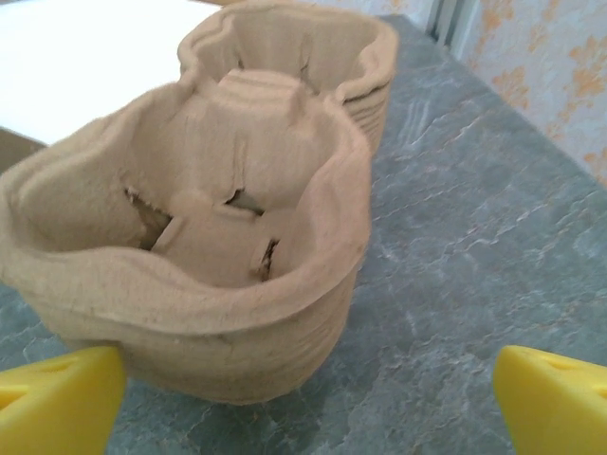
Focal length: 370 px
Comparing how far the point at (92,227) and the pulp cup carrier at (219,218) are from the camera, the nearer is the point at (92,227).
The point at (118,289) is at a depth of 8 centimeters.
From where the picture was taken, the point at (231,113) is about 14 centimeters away.
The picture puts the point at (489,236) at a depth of 22 centimeters.
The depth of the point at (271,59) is 22 centimeters.
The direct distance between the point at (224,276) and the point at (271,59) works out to 15 centimeters.
